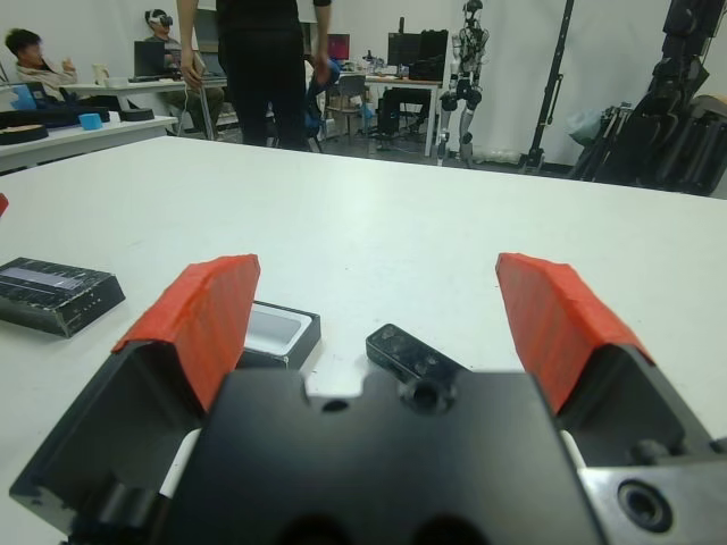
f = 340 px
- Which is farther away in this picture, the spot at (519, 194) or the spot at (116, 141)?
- the spot at (116, 141)
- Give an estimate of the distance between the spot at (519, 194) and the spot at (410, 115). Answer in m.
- 3.23 m
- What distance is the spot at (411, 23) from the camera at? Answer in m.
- 3.09 m
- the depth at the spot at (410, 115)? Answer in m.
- 3.33 m
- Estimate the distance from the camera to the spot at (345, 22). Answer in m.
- 3.32 m
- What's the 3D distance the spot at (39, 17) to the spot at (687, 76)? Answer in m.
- 3.87 m
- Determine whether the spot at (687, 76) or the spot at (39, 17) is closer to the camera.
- the spot at (687, 76)
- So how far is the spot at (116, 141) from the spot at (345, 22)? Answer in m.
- 3.19 m
